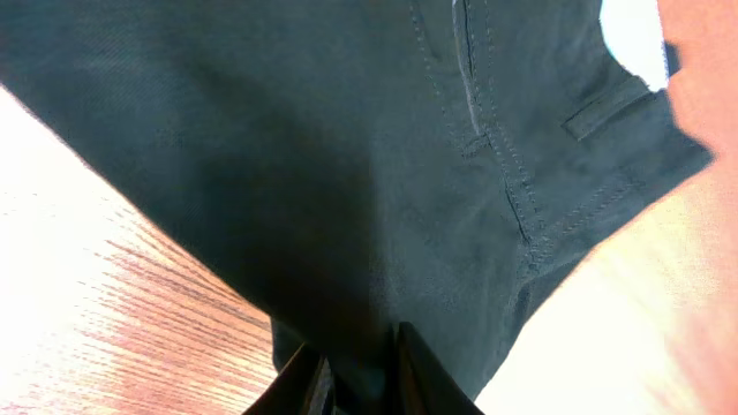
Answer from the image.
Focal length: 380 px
| sideways and up-down gripper shift to the black fabric at (x=331, y=136) (inches) | left by 1, up by 1 |
